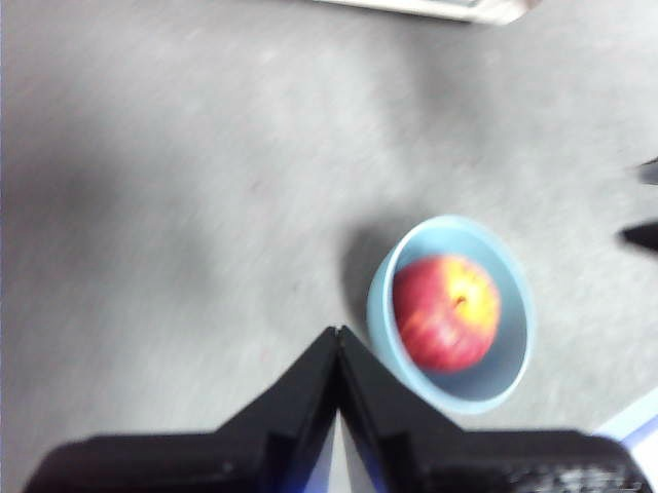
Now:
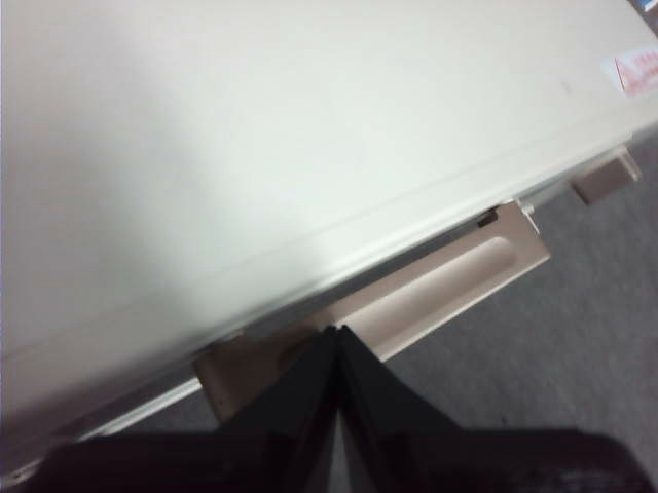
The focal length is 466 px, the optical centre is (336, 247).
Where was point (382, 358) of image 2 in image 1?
on the gripper
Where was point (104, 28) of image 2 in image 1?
out of view
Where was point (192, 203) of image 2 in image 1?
out of view
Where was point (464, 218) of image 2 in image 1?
out of view
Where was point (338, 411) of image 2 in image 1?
on the gripper
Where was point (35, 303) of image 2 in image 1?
out of view
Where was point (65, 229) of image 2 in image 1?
out of view
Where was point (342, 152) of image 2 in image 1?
out of view
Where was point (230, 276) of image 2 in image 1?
out of view
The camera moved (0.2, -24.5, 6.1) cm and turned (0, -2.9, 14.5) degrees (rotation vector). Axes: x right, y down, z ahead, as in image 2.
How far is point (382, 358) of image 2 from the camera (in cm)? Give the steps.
Match in image 1: it moves with the camera, so can't triangulate
Depth by eye ≈ 14.2 cm
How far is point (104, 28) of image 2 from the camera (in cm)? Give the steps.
Match in image 1: out of view, so can't triangulate
Depth by eye ≈ 12.4 cm
